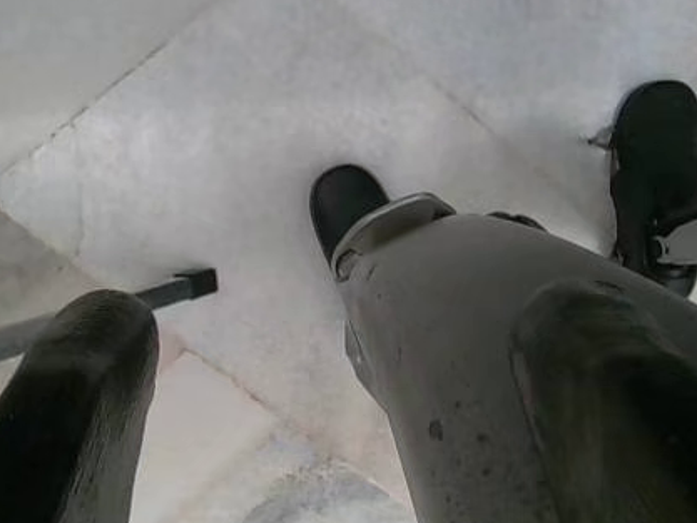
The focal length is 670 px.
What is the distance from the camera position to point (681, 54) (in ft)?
1.905

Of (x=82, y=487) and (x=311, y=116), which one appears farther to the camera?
(x=311, y=116)

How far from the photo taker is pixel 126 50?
534 mm

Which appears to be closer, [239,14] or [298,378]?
[239,14]

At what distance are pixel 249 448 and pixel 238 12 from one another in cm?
38.2

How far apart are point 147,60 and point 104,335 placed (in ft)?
1.658

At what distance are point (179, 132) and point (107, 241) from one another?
0.113 m

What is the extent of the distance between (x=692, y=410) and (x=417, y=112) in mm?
520

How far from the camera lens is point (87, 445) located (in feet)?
0.208

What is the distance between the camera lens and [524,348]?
9.9cm

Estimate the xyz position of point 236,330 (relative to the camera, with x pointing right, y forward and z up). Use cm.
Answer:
(-10.1, 58.7, -6.1)

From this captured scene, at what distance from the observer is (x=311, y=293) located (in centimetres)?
58.8

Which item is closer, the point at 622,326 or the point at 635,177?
the point at 622,326

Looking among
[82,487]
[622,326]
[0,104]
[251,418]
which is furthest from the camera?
[251,418]

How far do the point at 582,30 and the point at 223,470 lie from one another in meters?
0.493

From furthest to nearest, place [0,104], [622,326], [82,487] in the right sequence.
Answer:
1. [0,104]
2. [622,326]
3. [82,487]

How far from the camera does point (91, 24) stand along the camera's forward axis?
52.6cm

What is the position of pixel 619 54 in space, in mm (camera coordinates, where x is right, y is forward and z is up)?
(220, 576, 169)

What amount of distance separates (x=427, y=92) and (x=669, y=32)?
202mm

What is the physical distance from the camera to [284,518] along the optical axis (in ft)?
2.052

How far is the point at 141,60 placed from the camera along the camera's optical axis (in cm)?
53.7

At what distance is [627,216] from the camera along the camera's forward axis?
57.3cm

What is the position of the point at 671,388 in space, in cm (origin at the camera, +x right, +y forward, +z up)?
(3.4, 7.3, -1.4)
